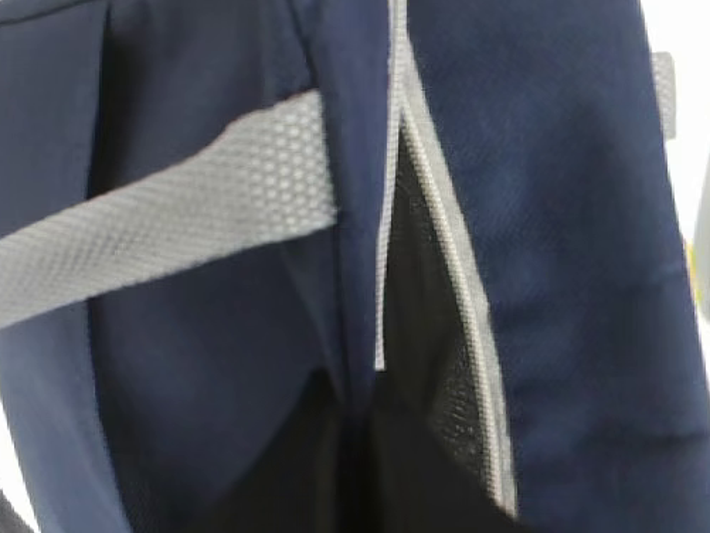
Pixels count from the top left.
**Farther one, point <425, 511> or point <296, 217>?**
point <296, 217>

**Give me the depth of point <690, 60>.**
about 43.1 cm

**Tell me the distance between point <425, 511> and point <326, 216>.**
about 4.7 cm

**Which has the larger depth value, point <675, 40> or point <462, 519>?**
point <675, 40>

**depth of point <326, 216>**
about 10.7 cm

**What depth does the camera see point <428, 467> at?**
about 8.6 cm

